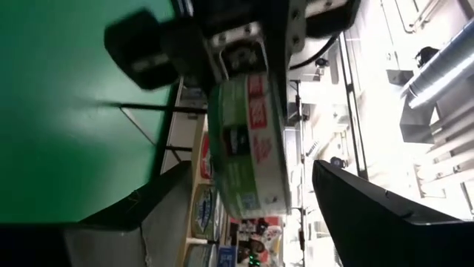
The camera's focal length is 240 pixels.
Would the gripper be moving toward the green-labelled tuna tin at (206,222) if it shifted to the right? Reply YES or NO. NO
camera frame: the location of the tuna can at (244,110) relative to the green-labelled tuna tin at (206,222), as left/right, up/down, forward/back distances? 4.6 cm right, 13.8 cm up, 21.7 cm back
